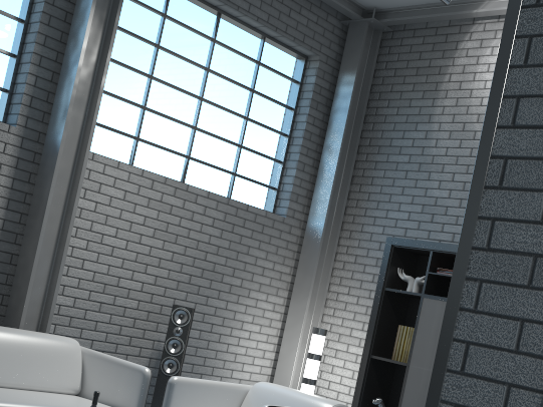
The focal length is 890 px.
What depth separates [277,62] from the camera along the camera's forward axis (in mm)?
8067

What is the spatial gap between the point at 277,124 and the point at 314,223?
952 mm

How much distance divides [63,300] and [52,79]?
1566 millimetres

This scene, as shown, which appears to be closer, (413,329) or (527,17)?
(527,17)

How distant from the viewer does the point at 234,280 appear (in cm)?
758

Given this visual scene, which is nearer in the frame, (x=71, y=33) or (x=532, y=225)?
(x=532, y=225)

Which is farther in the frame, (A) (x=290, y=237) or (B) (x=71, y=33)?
(A) (x=290, y=237)

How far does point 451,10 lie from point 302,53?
53.4 inches

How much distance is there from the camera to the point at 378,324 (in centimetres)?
698

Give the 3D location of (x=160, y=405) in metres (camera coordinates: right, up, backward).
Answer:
(-0.83, -1.50, -6.50)

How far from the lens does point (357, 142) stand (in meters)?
8.17

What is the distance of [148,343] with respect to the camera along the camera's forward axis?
22.8ft

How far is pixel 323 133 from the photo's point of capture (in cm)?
828

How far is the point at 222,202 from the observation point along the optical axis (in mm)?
7419

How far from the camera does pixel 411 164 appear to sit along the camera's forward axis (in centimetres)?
784

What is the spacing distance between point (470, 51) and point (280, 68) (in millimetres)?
1639

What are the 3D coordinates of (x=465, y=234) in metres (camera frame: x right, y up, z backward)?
(0.45, -0.07, -2.09)

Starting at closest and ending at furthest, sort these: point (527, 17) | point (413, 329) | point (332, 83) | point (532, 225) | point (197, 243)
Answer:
1. point (532, 225)
2. point (527, 17)
3. point (413, 329)
4. point (197, 243)
5. point (332, 83)

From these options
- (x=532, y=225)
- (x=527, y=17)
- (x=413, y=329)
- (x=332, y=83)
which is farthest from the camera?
(x=332, y=83)

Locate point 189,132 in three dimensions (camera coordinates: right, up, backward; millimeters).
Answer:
(-680, 580, -7368)

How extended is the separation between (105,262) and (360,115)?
9.45 ft

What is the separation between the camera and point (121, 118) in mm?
6870

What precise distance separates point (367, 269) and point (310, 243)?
0.56 m
